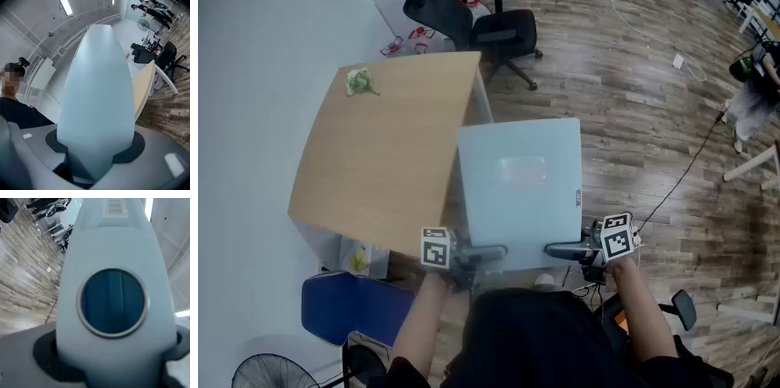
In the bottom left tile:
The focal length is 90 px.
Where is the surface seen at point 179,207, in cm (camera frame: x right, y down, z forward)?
(213.3, -215.9, 89.1)

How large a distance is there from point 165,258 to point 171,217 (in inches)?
59.19

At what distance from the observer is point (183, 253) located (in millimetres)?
1629

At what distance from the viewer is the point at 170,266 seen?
7.769ft

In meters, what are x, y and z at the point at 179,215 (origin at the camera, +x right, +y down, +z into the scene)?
(2.202, -2.010, 1.065)

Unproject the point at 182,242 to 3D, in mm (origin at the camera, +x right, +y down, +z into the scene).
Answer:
(2531, -1393, 1499)

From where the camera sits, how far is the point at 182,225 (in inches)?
45.95

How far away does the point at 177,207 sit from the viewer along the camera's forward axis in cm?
93.3

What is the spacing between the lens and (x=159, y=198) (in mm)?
1205

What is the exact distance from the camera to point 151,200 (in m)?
1.02

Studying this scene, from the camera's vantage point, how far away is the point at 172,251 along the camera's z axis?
6.487 feet

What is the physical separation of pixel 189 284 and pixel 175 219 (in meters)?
2.26

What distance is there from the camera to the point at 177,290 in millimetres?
2584

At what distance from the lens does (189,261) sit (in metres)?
1.59
